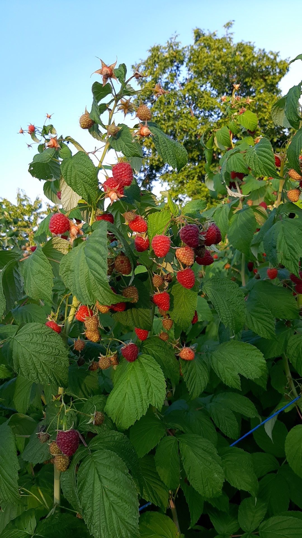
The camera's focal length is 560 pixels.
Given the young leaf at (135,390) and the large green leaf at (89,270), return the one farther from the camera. young leaf
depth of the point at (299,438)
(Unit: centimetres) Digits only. 78.4
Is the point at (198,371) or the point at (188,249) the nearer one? point at (188,249)
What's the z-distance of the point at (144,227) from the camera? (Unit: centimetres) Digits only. 59.2
